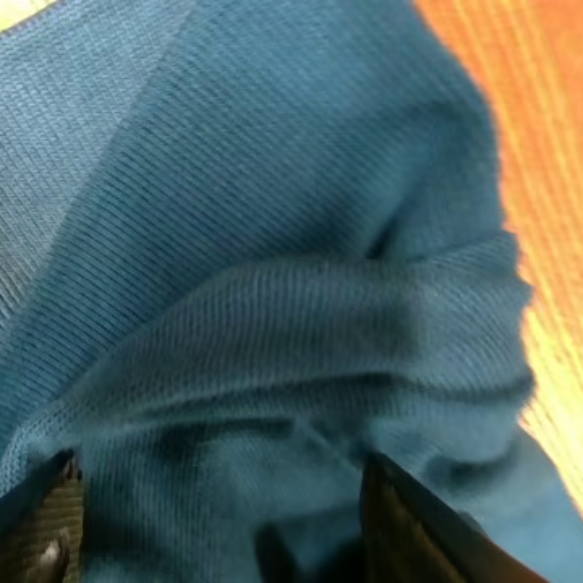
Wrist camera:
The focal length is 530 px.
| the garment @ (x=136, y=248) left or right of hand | Left. |
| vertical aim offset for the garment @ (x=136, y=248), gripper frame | 3.7 cm up. |
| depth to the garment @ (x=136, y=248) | 9.8 cm. |
